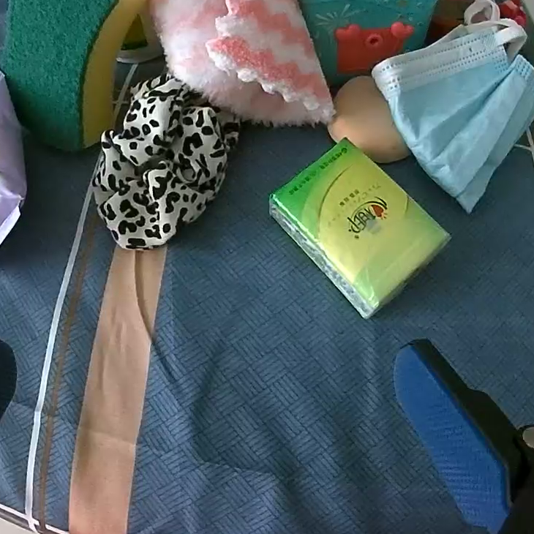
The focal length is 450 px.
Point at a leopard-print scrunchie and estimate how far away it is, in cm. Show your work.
Position in the image: (157, 175)
Edges: (112, 236), (202, 98)
Apparent size = √((202 − 112)² + (236 − 98)²) = 165 px
Actual size ≈ 7.6 cm
Distance from the camera = focal length × actual size ÷ apparent size = 450 × 7.6 ÷ 165 = 20.7 cm
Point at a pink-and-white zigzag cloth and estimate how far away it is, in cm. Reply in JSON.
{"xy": [226, 16], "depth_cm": 17.1}
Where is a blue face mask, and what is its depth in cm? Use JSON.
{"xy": [461, 102], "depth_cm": 18.3}
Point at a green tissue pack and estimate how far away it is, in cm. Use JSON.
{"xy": [344, 211], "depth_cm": 17.6}
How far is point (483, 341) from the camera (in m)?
0.163
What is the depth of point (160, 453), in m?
0.161
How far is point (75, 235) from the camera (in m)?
0.214
